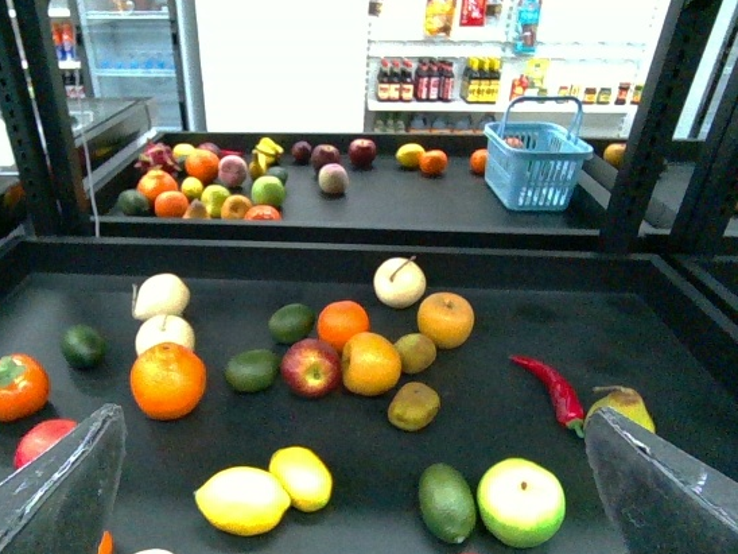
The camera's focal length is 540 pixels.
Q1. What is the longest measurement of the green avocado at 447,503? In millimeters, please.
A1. Around 83mm

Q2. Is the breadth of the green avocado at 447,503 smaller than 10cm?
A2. Yes

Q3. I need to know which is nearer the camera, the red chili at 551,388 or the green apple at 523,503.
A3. The green apple

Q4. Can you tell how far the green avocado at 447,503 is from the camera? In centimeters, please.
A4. Around 54cm

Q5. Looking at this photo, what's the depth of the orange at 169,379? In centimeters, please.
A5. Around 67cm

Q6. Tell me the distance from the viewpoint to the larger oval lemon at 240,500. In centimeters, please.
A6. Around 54cm

